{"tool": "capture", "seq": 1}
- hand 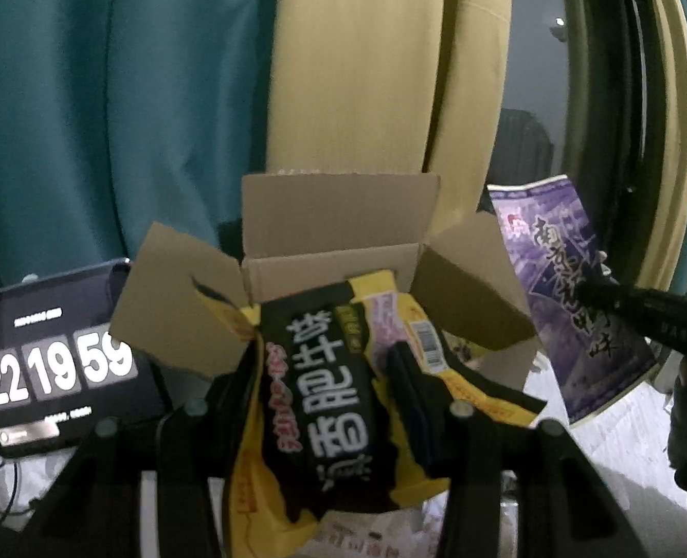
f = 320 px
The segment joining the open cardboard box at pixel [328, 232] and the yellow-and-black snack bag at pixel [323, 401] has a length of 0.31 metres.
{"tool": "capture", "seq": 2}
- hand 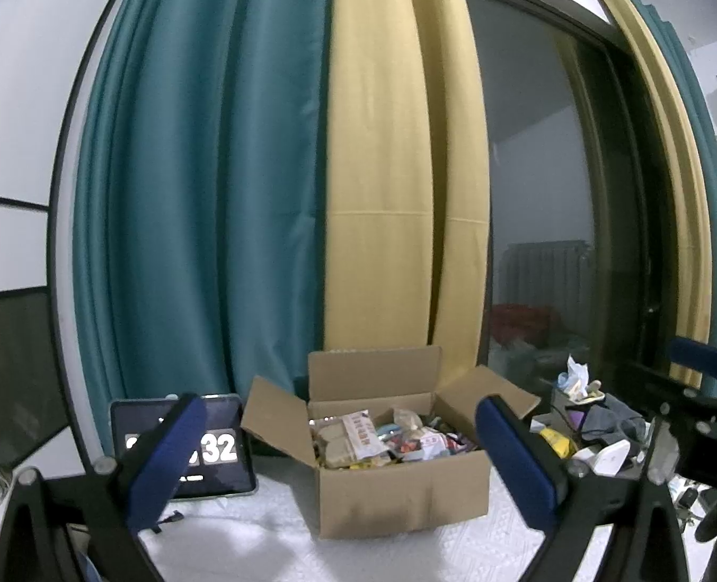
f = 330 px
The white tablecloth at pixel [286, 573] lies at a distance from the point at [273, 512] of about 0.14 metres.
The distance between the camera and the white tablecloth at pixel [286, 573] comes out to 0.30 metres.
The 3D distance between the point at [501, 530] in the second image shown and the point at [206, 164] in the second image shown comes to 0.78 metres.
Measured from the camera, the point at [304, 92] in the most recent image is 0.54 metres away.
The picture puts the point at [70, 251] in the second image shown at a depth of 0.39 metres.
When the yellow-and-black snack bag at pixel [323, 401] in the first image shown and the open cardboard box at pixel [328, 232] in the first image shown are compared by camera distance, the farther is the open cardboard box.
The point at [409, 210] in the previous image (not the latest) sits 0.41 metres from the camera.
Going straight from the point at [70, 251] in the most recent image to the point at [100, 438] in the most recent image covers 0.35 metres.
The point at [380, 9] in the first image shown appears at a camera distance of 0.25 metres.
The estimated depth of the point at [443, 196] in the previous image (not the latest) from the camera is 0.42 metres.
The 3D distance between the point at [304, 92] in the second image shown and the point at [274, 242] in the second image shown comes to 0.31 metres.
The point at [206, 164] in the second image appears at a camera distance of 0.50 metres.
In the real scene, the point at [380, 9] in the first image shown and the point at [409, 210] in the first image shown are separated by 0.26 metres, point to point.
